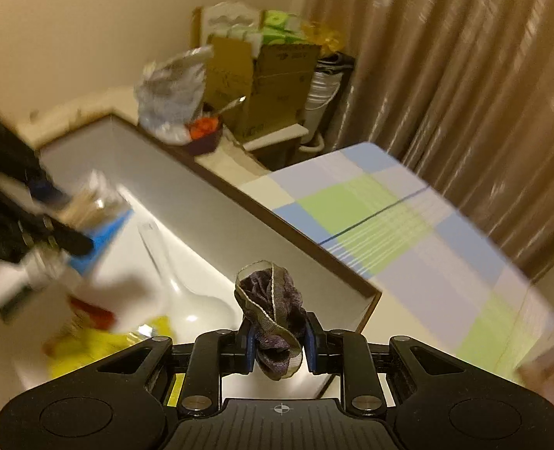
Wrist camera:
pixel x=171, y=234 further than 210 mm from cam yes
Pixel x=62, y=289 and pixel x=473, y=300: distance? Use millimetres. Roughly 509 mm in a straight line.
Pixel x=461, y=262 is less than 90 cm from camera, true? yes
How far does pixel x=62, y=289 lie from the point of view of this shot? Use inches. Around 8.9 in.
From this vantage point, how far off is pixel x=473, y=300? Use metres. Roughly 0.333 m from the viewpoint.
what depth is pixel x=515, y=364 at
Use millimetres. Estimated at 266 mm.
